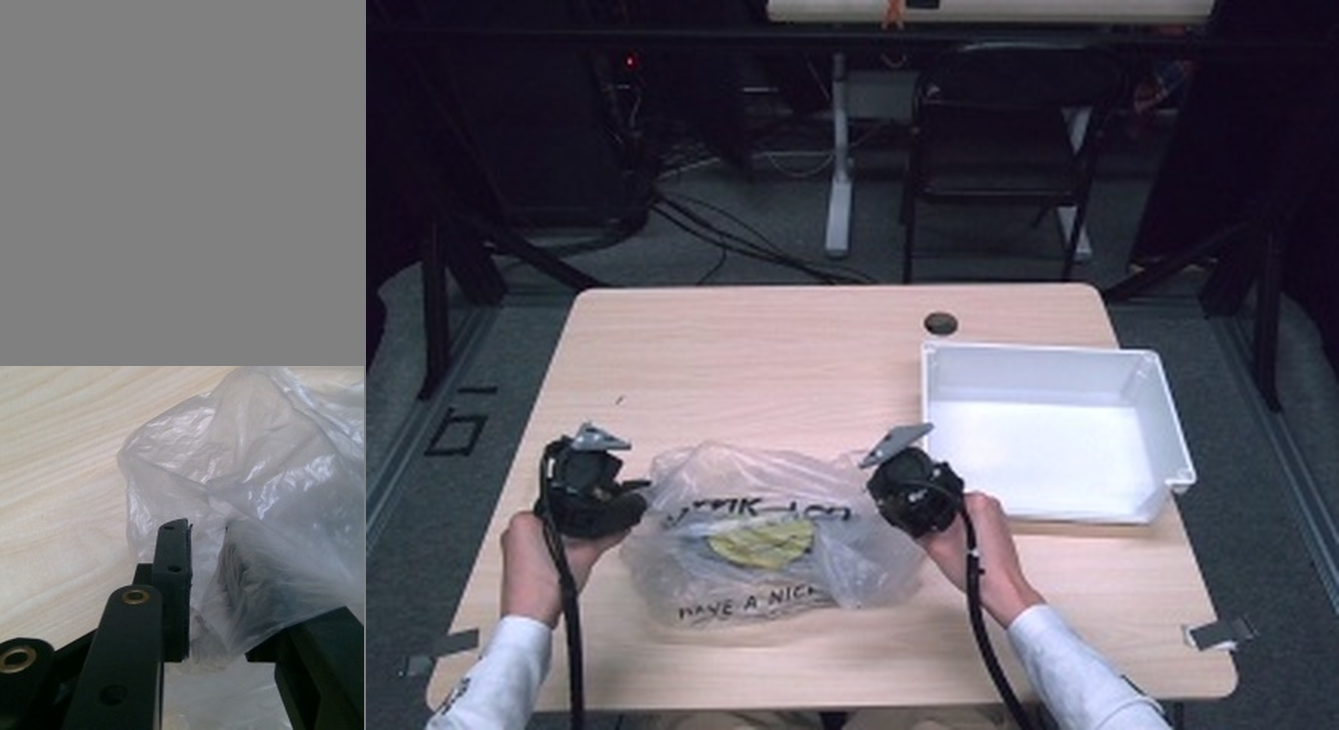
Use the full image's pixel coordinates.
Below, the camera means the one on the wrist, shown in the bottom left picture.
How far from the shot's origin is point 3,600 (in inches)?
7.15

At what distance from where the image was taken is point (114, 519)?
200 mm

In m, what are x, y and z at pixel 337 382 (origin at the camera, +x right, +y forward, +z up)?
(0.115, 0.240, 0.123)

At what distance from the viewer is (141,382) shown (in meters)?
0.234

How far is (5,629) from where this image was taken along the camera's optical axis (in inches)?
6.96

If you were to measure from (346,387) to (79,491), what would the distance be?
20.4 centimetres

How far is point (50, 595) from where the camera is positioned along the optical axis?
0.602 ft

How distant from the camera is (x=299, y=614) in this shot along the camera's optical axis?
72mm

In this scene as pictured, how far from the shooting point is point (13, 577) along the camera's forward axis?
18.6 centimetres

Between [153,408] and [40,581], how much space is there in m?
0.136

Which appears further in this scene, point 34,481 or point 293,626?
point 34,481

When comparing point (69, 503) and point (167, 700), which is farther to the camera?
point (69, 503)

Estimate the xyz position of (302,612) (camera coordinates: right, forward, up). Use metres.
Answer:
(0.027, 0.072, -0.014)

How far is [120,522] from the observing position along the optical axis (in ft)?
0.654

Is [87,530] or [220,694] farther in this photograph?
[87,530]

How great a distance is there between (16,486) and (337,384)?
234 millimetres

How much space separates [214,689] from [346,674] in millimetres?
129
